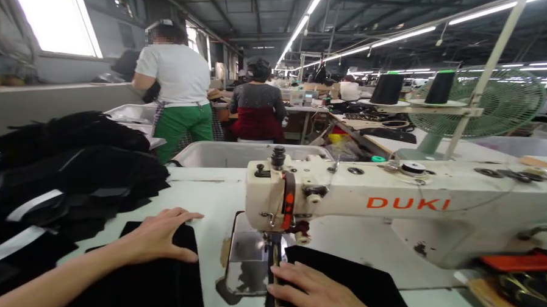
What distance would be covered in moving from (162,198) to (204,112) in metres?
0.92

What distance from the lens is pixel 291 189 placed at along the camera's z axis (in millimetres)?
199

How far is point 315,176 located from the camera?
0.25 metres

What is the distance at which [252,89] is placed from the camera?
1392 millimetres

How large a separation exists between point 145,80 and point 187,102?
0.24 m

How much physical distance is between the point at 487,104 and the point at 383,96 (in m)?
0.40

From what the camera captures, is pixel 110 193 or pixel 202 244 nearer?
pixel 202 244

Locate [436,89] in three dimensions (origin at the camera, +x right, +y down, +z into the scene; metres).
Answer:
(0.439, -0.231, 0.504)

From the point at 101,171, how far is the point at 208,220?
0.993 ft

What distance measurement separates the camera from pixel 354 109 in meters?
1.86

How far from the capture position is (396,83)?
1.592ft

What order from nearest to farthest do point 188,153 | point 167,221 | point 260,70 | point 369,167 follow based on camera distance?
1. point 369,167
2. point 167,221
3. point 188,153
4. point 260,70

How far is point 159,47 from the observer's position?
88.2cm

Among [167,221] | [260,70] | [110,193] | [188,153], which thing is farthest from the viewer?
[260,70]

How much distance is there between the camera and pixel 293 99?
6.226ft

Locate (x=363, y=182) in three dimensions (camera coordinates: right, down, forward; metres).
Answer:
(0.114, 0.048, 0.250)

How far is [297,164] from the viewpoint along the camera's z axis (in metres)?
0.28

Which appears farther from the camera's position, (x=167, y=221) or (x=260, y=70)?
(x=260, y=70)

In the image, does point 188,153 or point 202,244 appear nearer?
point 202,244

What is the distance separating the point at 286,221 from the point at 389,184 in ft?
0.47

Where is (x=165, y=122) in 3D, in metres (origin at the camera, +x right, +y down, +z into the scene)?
(-0.655, -0.252, 1.131)

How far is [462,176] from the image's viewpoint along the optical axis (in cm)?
27.7

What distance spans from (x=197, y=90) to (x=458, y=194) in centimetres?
122.5
